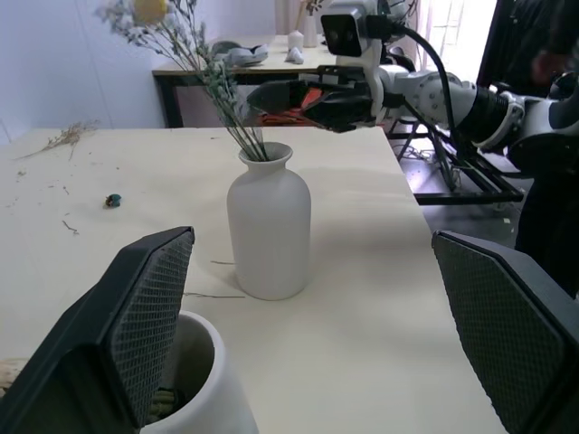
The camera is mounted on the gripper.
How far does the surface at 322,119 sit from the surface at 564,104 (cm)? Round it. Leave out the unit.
24
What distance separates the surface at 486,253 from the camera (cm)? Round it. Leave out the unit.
8
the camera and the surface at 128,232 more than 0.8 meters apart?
no
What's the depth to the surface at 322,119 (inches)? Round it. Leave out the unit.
14
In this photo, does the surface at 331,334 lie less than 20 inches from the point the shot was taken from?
yes
